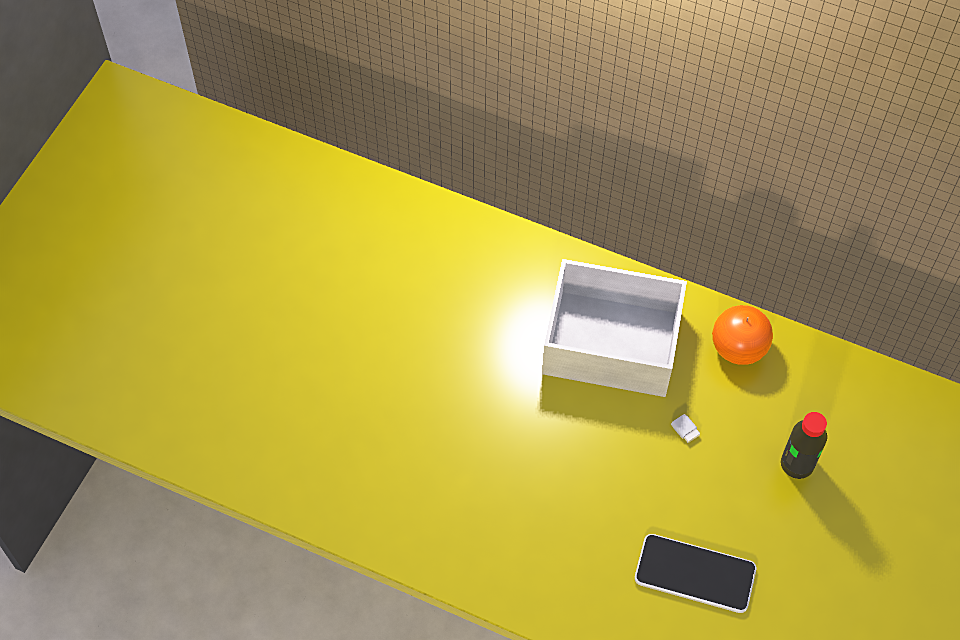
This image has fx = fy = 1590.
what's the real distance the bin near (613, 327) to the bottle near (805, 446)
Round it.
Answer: The bin near (613, 327) and the bottle near (805, 446) are 1 ft apart.
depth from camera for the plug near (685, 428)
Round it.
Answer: Measured from the camera, the plug near (685, 428) is 7 ft away.
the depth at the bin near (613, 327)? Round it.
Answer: The picture puts the bin near (613, 327) at a depth of 7 ft.
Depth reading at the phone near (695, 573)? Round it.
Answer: The phone near (695, 573) lies at roughly 7 ft from the camera.
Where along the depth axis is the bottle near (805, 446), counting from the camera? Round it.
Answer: The distance from the camera to the bottle near (805, 446) is 7 ft.
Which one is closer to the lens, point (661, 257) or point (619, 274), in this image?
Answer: Between point (661, 257) and point (619, 274), the one closer to the camera is point (619, 274).
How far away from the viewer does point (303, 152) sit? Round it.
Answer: Point (303, 152) appears at a camera distance of 8 ft.
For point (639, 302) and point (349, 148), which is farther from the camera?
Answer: Of point (639, 302) and point (349, 148), the one with the larger depth is point (349, 148).
